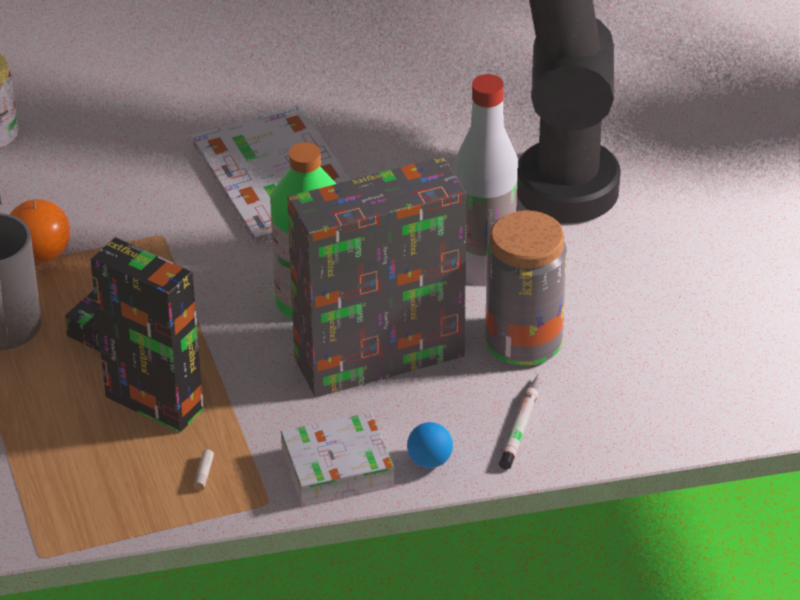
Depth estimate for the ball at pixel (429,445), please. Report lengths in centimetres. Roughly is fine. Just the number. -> 250
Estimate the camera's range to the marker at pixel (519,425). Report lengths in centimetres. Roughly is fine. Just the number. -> 255
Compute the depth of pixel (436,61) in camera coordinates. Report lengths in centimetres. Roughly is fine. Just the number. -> 299
